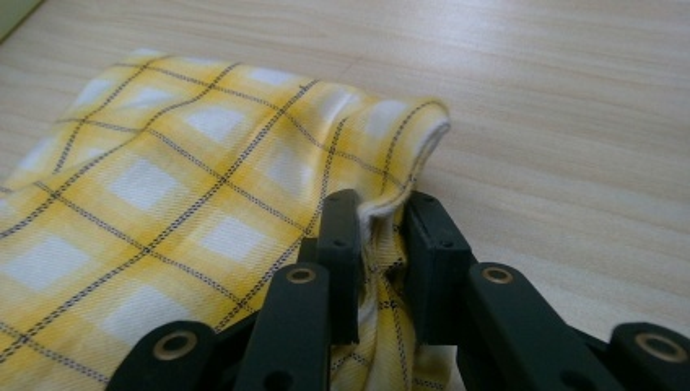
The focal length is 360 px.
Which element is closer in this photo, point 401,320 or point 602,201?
point 401,320

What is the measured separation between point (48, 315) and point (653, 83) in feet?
0.726

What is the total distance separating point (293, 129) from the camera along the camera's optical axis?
123 mm

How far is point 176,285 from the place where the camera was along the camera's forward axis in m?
0.098

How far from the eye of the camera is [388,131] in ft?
0.315

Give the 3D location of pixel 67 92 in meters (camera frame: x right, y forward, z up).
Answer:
(-0.147, 0.186, 0.055)

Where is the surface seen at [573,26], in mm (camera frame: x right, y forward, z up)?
(104, 159, 76)

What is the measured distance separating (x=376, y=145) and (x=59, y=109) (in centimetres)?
17.9

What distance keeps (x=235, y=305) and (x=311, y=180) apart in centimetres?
4.5

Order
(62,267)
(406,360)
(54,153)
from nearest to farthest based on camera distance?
(406,360), (62,267), (54,153)

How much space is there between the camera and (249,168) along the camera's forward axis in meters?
0.118

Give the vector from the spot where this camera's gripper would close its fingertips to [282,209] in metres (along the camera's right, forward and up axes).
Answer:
(-0.028, 0.000, 0.002)

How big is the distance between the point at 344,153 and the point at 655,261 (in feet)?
0.341

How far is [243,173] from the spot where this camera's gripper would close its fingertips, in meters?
0.045

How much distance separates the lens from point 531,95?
14.5 cm

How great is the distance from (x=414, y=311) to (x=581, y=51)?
14.3 cm

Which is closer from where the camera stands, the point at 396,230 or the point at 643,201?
the point at 396,230

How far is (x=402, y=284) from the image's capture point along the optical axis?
88mm

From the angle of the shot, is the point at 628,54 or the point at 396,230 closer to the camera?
the point at 396,230

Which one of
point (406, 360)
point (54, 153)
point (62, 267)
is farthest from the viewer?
point (54, 153)

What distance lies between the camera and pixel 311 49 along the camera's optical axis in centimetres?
17.5

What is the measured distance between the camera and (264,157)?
0.391ft

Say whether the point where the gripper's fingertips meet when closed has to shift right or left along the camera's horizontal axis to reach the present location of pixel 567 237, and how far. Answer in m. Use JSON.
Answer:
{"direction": "right", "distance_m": 0.066}

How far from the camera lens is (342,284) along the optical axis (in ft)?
0.237

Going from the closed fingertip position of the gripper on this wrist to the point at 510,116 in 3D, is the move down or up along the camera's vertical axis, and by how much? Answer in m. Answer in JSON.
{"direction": "up", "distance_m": 0.038}

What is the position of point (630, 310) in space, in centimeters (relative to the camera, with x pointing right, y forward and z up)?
(8.6, 10.6, -3.5)

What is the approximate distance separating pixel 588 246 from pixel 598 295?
0.62 inches
